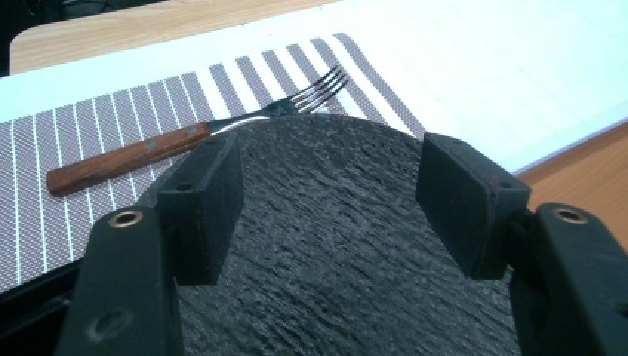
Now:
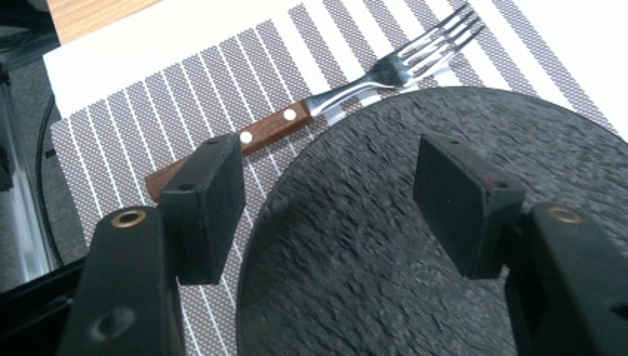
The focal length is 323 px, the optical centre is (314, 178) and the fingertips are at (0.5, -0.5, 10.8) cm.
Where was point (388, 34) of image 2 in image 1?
[283, 86]
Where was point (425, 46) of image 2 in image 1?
[310, 95]
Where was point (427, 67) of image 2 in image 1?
[310, 108]
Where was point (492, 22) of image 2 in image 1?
[358, 77]
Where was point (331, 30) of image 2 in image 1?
[240, 81]
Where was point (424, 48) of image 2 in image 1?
[309, 96]
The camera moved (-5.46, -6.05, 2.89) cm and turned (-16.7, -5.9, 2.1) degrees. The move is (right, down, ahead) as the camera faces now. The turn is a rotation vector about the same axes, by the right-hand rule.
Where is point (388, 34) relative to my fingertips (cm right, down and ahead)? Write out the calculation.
In image 1: (283, 86)
Lens distortion: small
Corrected for the turn = (283, 86) rotated by (16.7, 5.9, -2.1) degrees = (309, -27)
Shift in x = 309 - 388 = -79 px
Pixels from centre = 309 - 314 = -5 px
Depth = (focal length * move right - pixels from centre * move ahead) / shift = (323 * (-5.46) - (-5) * 2.89) / (-79) = (-1763.58 - (-14.45)) / (-79) = -1749.13 / (-79) = 22.1 cm
Right of the camera = (x - centre x) * depth / focal length = (388 - 314) * 22.1 / 323 = 5.1 cm
Down from the camera = (y - centre y) * depth / focal length = (34 - 178) * 22.1 / 323 = -9.9 cm
From the fingertips = (right, down, depth) - fingertips = (5.1, -9.9, 22.1) - (0.5, -0.5, 10.8) = (4.6, -9.4, 11.3) cm
Is that point where the fingertips would close? no
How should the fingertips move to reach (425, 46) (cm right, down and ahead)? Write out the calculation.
In image 1: (310, 95)
Lens distortion: small
Corrected for the turn = (310, 95) rotated by (16.7, 5.9, -2.1) degrees = (340, -18)
Shift in x = 340 - 425 = -85 px
Pixels from centre = 340 - 314 = 26 px
Depth = (focal length * move right - pixels from centre * move ahead) / shift = (323 * (-5.46) - 26 * 2.89) / (-85) = (-1763.58 - 75.14) / (-85) = -1838.72 / (-85) = 21.6 cm
Right of the camera = (x - centre x) * depth / focal length = (425 - 314) * 21.6 / 323 = 7.4 cm
Down from the camera = (y - centre y) * depth / focal length = (46 - 178) * 21.6 / 323 = -8.8 cm
From the fingertips = (right, down, depth) - fingertips = (7.4, -8.8, 21.6) - (0.5, -0.5, 10.8) = (6.9, -8.3, 10.8) cm
Is that point where the fingertips would close? no
